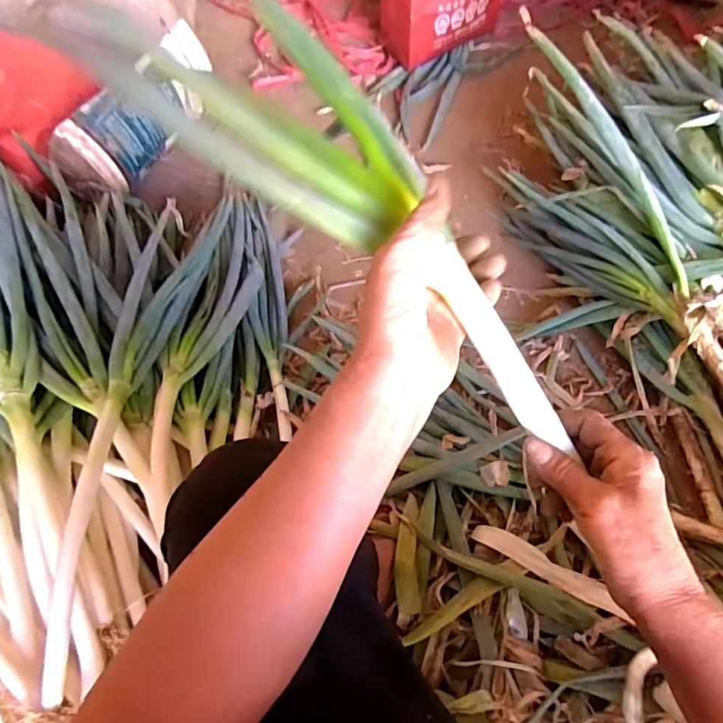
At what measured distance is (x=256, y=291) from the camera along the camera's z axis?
882 mm

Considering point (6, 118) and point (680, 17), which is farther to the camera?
point (680, 17)

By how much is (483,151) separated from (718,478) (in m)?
0.798

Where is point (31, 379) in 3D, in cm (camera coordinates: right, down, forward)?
(-40.5, 2.6, 65.1)

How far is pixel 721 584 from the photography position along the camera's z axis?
0.578 m

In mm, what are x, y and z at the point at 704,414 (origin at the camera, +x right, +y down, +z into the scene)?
(527, 82, 701)

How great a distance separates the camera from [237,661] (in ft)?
0.748

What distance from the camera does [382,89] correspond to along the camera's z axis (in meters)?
1.195

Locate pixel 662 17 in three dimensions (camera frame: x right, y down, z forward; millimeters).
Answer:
(769, -868, 1242)

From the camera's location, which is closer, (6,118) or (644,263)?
(644,263)

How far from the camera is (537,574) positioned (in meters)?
0.611

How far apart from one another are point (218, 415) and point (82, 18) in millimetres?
1099

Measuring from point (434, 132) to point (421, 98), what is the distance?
0.118 m

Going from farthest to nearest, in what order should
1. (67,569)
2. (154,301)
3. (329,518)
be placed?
(154,301) > (67,569) > (329,518)

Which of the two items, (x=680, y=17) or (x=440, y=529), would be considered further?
(x=680, y=17)

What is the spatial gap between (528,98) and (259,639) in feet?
3.209

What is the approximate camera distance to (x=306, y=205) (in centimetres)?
29.8

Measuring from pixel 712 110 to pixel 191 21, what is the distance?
121.8 cm

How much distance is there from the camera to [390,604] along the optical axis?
610mm

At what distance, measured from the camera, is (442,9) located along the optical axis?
1.113 m

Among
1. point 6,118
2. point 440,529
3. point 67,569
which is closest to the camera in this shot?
point 67,569

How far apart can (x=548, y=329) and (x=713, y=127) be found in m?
0.368

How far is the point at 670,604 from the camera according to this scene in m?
0.246
